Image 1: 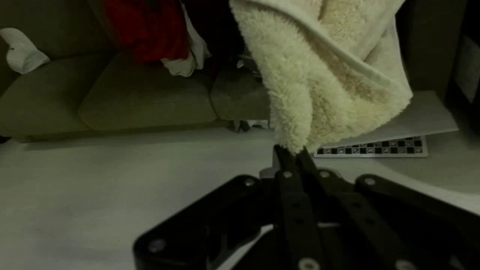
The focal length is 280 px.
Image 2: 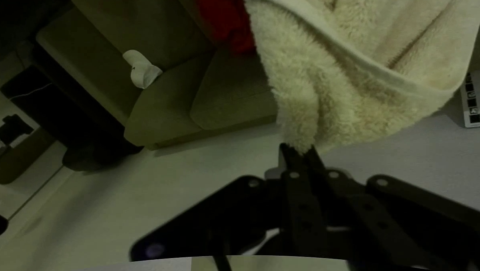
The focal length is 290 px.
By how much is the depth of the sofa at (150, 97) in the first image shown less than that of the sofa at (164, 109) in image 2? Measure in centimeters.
39.4 cm
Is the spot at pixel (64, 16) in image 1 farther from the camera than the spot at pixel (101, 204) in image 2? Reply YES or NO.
NO
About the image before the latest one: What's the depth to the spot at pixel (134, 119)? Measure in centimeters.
102.5 cm
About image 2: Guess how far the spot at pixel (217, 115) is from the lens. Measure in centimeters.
111.3 cm
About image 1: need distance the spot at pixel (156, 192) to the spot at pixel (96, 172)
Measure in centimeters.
32.4 cm
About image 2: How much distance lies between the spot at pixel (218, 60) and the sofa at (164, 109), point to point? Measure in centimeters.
35.3 cm
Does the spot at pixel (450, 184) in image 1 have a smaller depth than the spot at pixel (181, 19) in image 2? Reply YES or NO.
YES
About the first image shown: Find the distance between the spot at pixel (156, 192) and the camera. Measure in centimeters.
95.5 cm
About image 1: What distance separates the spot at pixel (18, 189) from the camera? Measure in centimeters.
116.8 cm
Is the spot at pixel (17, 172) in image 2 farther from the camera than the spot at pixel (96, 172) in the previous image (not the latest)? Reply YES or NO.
YES
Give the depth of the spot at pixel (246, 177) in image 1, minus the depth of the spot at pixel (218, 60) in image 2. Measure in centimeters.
-108.1 cm
